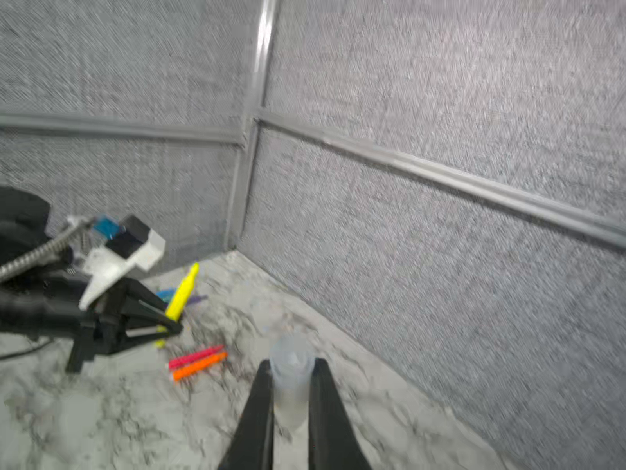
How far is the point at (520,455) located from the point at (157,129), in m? 1.094
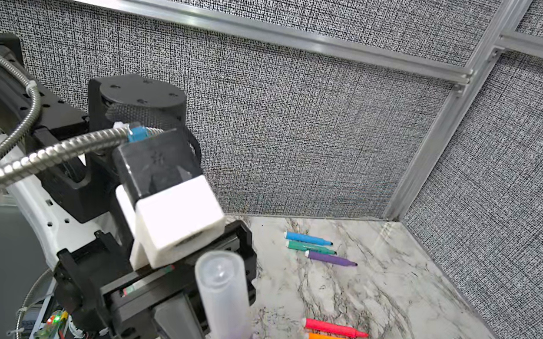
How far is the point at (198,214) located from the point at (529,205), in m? 0.765
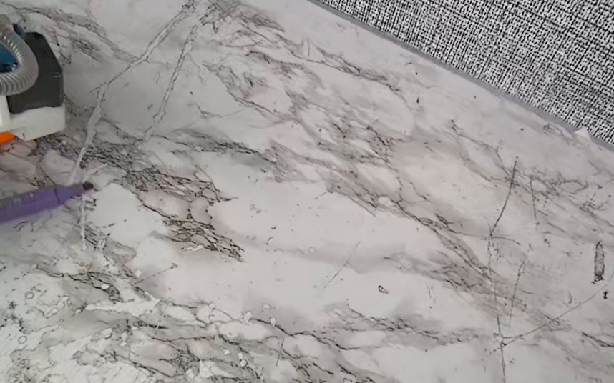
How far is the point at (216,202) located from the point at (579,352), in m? 0.314
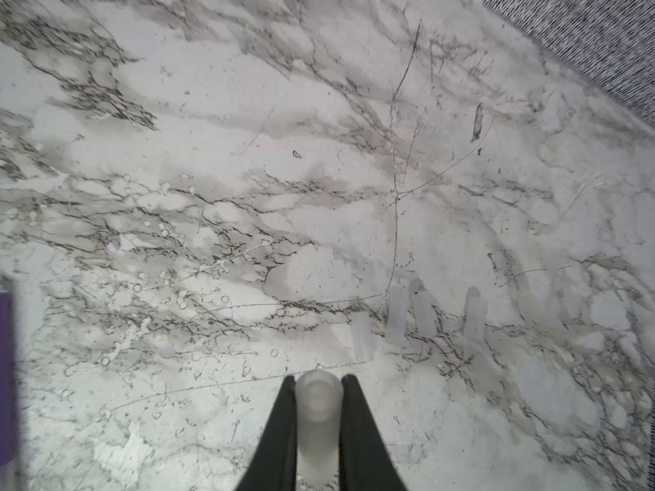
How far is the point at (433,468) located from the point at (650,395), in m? 0.275
